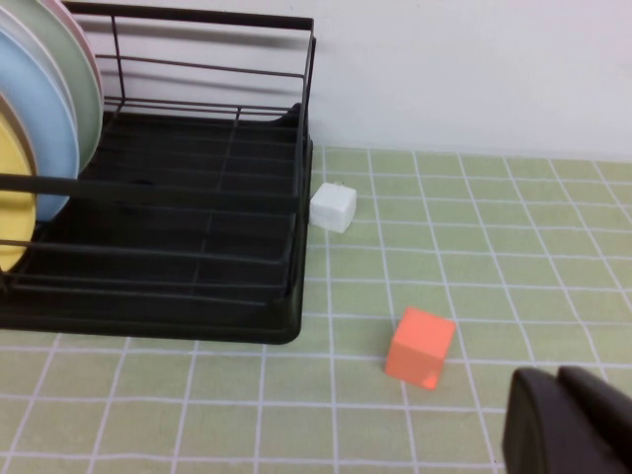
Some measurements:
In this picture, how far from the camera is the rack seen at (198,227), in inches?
21.7 in.
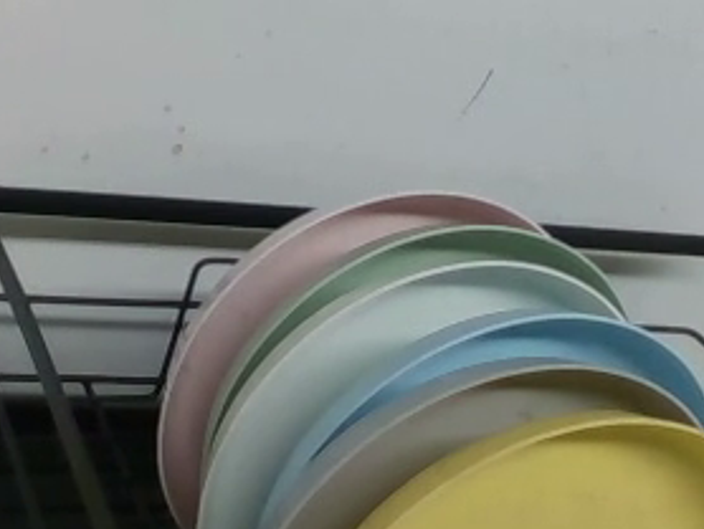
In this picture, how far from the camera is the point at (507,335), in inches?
20.6 in.
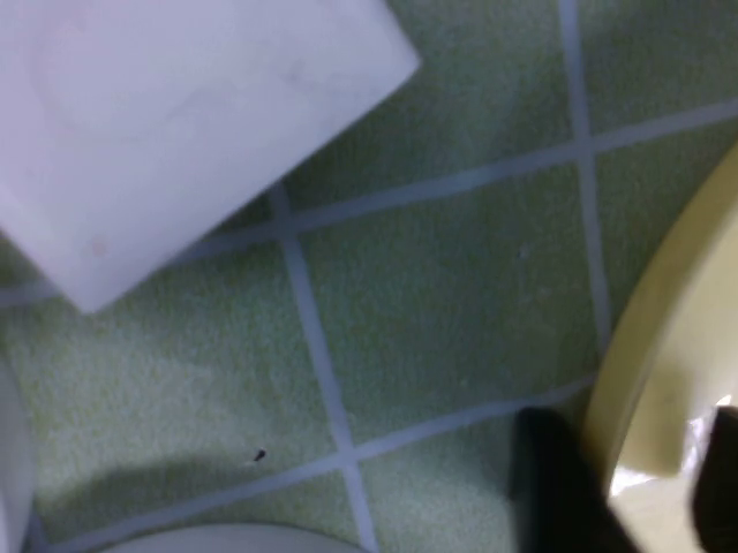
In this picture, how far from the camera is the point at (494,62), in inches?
4.3 in.
